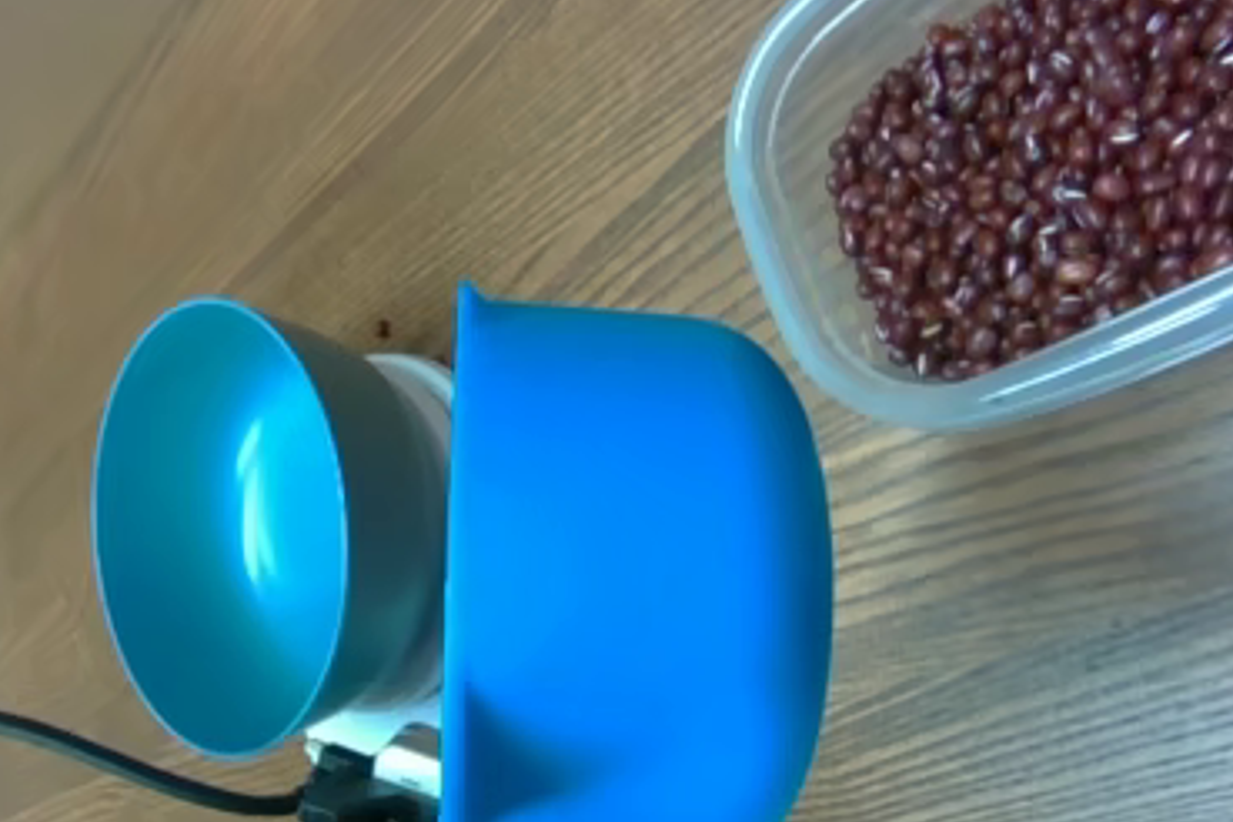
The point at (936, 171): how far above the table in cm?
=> 4.5
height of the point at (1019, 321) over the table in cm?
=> 5.3
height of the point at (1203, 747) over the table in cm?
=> 0.0
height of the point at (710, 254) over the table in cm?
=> 0.0
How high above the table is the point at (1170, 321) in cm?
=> 7.2
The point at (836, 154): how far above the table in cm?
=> 4.4
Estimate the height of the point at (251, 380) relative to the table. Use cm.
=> 6.1
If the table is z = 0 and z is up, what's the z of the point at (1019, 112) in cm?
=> 4.6
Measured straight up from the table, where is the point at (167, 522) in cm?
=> 7.5
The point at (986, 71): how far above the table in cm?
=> 4.3
